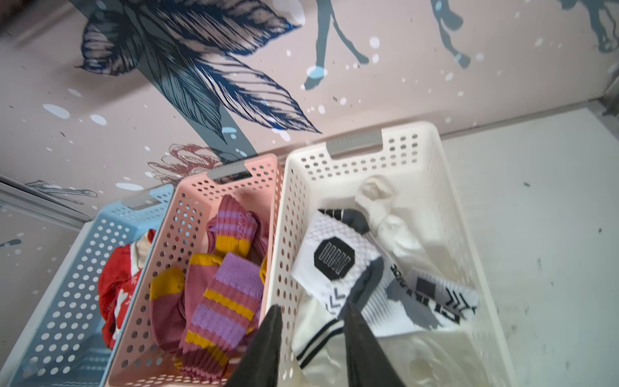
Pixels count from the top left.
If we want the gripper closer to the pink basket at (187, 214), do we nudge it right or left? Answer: left
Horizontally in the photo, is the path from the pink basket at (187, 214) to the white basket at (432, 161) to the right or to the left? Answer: right
